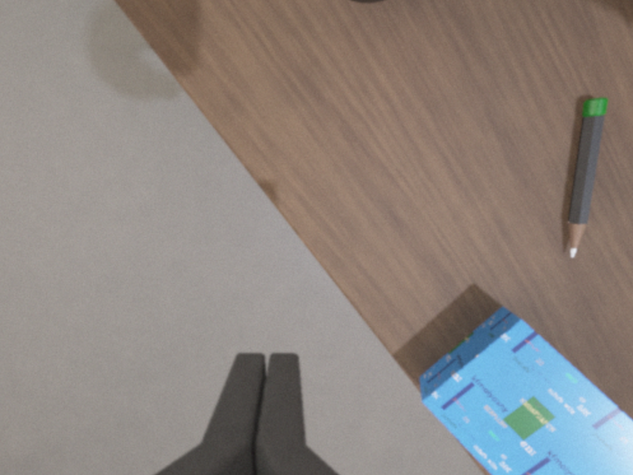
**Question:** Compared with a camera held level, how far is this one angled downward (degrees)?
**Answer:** 75°.

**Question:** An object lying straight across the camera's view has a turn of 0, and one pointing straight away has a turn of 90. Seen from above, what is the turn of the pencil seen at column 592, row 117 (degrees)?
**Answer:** 86°.

